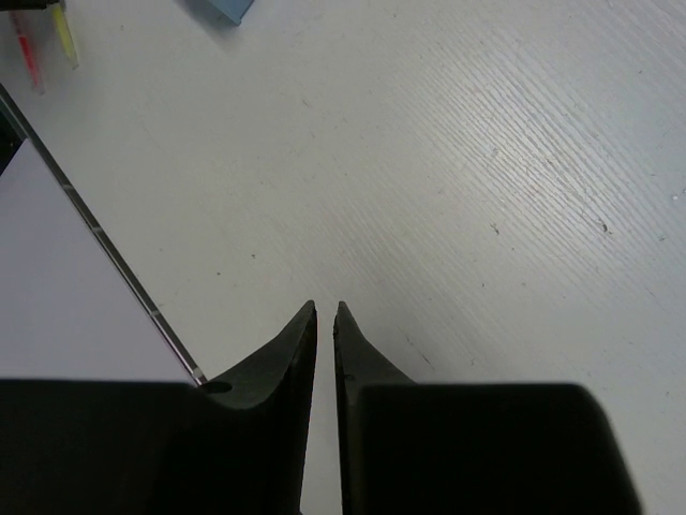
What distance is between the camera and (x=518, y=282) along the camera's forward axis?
0.876ft

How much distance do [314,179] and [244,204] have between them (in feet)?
0.199

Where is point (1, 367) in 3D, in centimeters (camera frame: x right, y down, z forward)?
(-34.8, 10.5, 42.3)

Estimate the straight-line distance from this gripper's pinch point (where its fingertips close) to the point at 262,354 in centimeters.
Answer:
5.5

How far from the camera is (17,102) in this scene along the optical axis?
1.312ft

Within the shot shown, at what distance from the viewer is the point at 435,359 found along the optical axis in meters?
0.286

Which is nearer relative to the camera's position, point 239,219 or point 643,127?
point 643,127

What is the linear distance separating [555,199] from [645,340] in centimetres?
9.9

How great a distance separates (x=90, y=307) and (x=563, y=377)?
38.9 cm

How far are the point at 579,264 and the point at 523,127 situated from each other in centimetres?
9.2

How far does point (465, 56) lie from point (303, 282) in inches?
7.45

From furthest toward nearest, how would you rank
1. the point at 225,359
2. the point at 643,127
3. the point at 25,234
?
the point at 25,234 > the point at 225,359 > the point at 643,127

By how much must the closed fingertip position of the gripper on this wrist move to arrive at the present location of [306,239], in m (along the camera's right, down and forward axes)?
(-0.021, -0.034, 0.162)

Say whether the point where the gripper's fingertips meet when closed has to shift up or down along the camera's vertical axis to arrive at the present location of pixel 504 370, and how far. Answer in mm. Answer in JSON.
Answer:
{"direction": "down", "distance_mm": 53}

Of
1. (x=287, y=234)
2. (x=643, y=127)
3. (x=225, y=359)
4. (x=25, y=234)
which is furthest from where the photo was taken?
(x=25, y=234)

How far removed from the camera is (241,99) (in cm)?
32.3

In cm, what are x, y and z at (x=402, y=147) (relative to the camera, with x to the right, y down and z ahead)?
(4.0, -7.9, 28.6)

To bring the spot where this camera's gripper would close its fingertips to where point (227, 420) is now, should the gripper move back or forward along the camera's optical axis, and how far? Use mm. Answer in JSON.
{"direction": "back", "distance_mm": 107}

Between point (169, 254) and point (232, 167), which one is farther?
point (169, 254)

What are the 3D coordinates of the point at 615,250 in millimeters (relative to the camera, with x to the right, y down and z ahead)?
(163, -8, 249)

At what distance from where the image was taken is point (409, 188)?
11.25 inches

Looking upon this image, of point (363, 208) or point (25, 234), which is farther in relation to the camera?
point (25, 234)

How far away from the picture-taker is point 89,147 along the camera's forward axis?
374mm

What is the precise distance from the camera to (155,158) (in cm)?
35.2

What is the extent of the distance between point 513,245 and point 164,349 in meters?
0.289

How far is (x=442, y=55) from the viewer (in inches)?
10.81

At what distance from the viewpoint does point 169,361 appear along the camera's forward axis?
0.355m
